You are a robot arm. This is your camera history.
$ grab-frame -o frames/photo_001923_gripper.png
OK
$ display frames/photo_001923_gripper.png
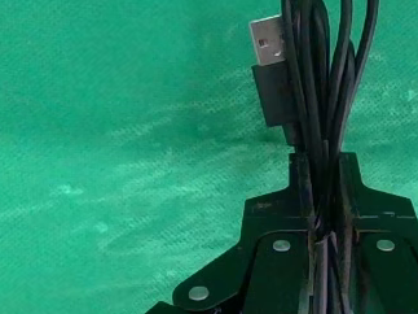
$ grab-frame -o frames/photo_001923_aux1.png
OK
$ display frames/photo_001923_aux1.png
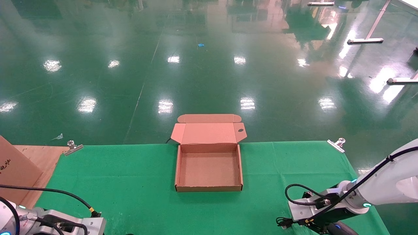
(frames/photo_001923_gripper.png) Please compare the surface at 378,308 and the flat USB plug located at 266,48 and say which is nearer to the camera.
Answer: the surface at 378,308
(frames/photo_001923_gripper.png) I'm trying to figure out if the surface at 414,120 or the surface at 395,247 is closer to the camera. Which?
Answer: the surface at 395,247
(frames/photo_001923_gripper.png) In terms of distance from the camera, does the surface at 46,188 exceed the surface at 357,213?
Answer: yes
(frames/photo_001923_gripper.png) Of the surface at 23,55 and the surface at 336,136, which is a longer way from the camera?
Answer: the surface at 23,55
